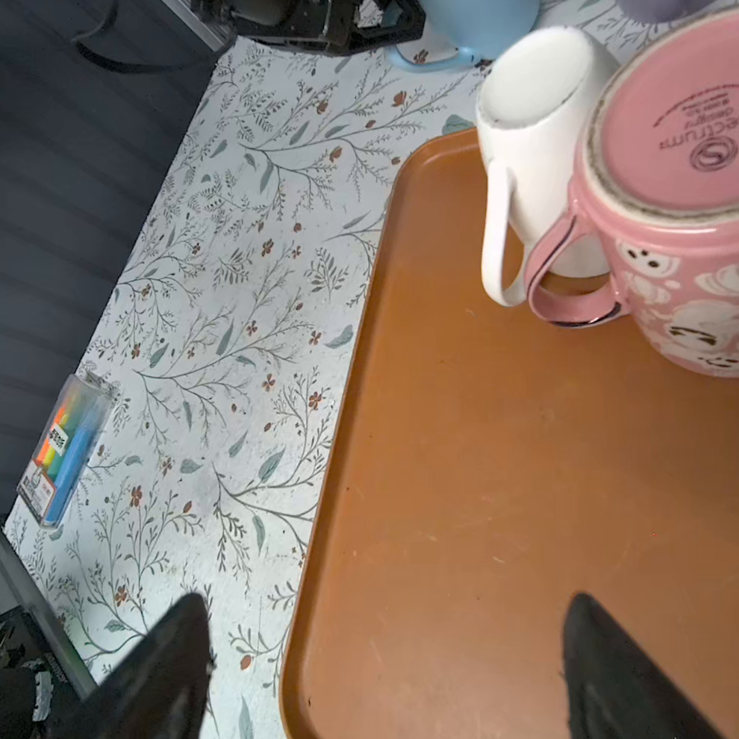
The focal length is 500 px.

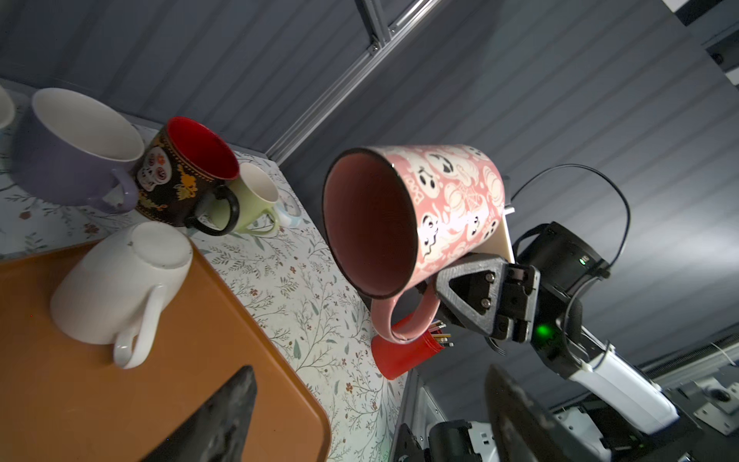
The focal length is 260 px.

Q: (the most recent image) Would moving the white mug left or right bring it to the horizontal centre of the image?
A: right
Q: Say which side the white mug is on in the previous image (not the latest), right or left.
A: right
